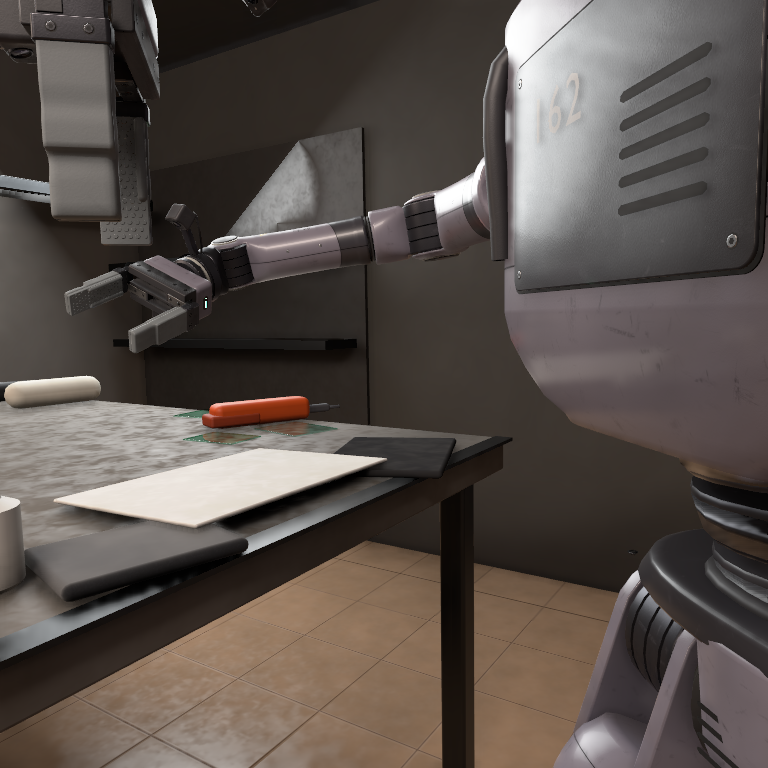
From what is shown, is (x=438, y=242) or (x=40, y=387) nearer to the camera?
(x=438, y=242)

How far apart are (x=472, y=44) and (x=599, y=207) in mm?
2503

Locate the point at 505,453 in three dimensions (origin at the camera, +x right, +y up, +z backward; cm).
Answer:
(48.7, -27.9, -260.5)

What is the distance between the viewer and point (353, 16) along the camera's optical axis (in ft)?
9.158

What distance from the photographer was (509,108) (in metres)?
0.460

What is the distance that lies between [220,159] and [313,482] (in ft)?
8.981

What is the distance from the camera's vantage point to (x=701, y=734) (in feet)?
1.430

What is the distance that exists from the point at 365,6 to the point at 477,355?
1558mm

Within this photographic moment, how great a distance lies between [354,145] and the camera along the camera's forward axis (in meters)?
2.828

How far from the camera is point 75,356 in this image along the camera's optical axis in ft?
11.121

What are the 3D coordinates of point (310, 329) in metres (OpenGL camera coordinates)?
(-0.346, 0.257, -3.060)

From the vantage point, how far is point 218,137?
10.789ft

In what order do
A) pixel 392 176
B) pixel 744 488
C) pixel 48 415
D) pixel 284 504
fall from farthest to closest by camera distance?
1. pixel 392 176
2. pixel 48 415
3. pixel 284 504
4. pixel 744 488

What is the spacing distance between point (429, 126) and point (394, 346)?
916 millimetres

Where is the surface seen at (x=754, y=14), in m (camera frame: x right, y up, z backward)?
(0.135, 0.134, -0.236)

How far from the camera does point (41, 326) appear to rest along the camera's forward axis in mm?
3232

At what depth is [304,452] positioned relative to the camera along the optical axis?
3.949 ft

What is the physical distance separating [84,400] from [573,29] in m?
2.135

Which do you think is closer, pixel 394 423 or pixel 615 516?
pixel 615 516

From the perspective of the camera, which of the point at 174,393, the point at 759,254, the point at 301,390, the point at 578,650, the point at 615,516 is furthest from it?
the point at 174,393

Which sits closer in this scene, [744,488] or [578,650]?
[744,488]

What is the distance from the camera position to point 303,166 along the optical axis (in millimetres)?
2990

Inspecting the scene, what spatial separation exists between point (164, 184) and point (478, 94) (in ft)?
6.041
